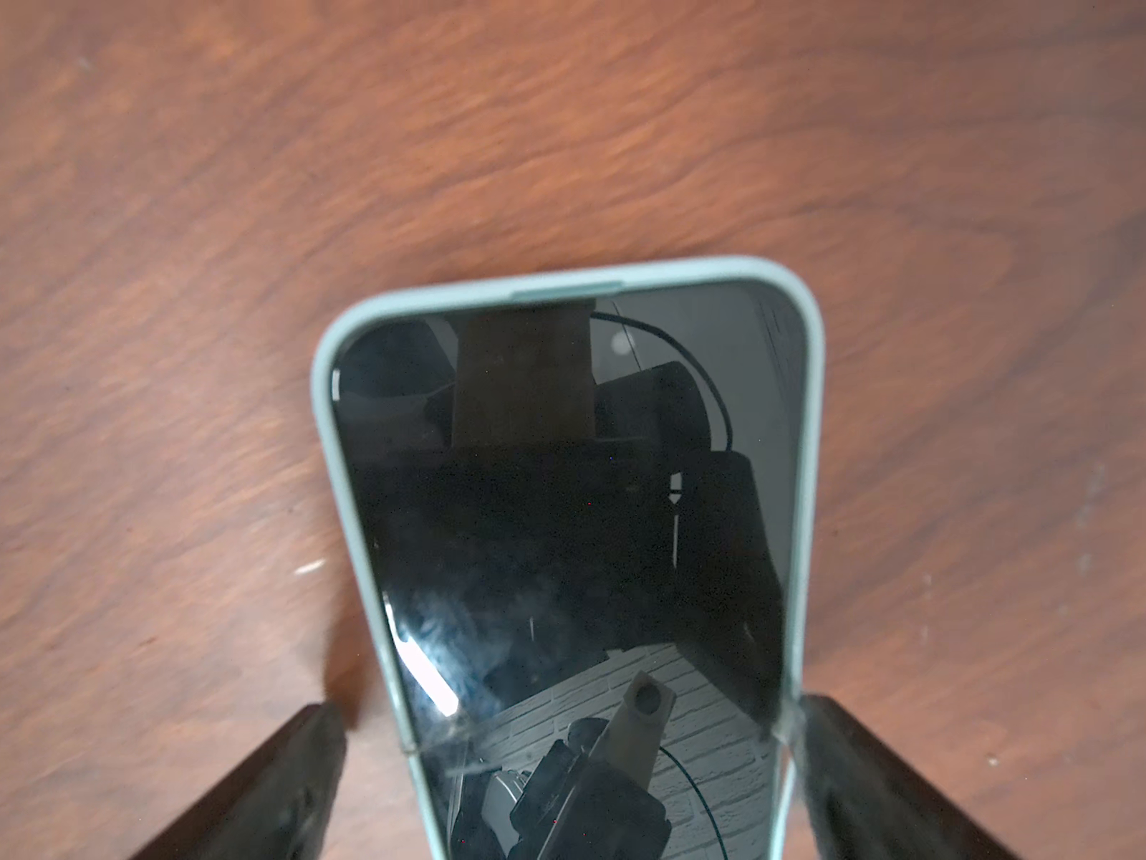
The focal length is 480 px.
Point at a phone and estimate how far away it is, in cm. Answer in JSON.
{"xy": [570, 428], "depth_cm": 8.0}
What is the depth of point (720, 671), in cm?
9.6
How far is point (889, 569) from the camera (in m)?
0.10
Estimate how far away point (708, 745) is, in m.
0.10
